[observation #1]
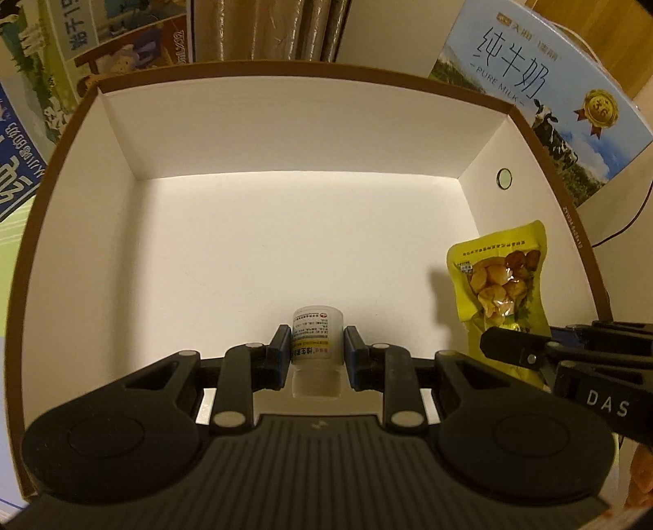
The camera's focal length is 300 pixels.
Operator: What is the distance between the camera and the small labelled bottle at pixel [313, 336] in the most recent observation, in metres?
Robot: 0.135 metres.
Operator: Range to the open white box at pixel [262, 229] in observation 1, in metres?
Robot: 0.242 metres.
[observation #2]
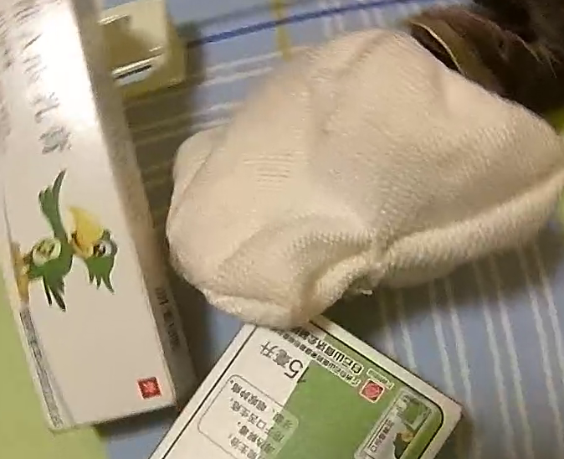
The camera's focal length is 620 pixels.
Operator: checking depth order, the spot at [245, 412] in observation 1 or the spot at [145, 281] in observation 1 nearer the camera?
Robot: The spot at [245, 412] in observation 1.
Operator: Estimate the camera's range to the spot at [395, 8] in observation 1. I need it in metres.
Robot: 0.606 metres.
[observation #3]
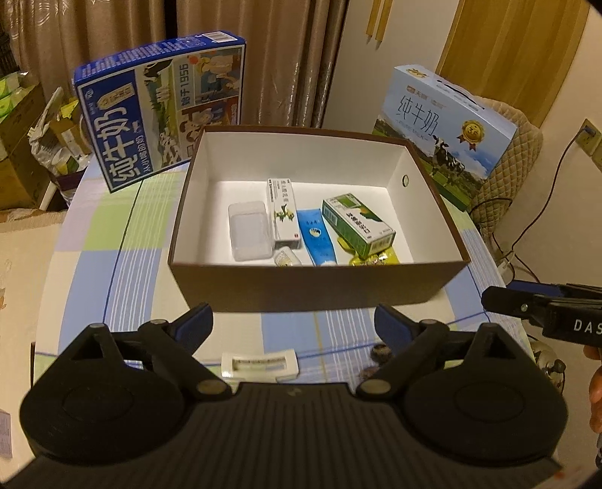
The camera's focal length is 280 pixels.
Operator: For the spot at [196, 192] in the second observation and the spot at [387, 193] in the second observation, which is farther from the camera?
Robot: The spot at [196, 192] in the second observation.
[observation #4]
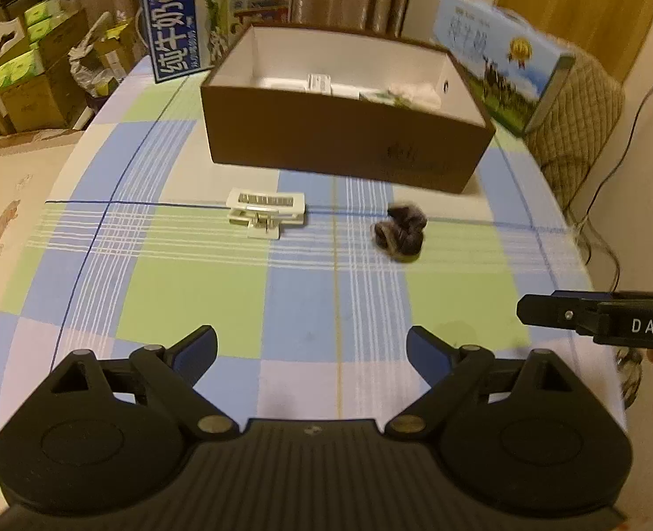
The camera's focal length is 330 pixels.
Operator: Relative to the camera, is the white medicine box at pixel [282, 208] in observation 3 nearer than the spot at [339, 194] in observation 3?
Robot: Yes.
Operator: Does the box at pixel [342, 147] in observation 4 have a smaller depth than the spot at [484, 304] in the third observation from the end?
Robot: No.
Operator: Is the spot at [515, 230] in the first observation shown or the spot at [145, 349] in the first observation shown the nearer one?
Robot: The spot at [515, 230] in the first observation shown.
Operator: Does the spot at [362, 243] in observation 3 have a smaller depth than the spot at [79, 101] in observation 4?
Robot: Yes.
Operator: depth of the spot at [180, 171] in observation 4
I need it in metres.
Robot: 0.387 metres.
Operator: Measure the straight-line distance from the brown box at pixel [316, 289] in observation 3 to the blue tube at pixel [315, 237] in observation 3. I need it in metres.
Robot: 0.133 metres.
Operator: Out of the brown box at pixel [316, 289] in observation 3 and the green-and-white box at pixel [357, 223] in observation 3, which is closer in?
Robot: The brown box.
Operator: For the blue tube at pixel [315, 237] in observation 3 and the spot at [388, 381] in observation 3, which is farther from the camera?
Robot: The blue tube at pixel [315, 237] in observation 3.
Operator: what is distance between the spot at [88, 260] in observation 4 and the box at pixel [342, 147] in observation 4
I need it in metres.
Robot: 0.327 metres.
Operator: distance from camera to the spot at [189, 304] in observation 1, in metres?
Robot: 0.207 metres.
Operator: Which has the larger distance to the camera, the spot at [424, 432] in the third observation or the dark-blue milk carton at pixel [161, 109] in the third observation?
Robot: The dark-blue milk carton at pixel [161, 109] in the third observation.
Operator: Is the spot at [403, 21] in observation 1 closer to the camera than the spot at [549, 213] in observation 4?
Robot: No.
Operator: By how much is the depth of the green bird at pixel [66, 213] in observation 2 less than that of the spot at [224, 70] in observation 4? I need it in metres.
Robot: 0.203 metres.
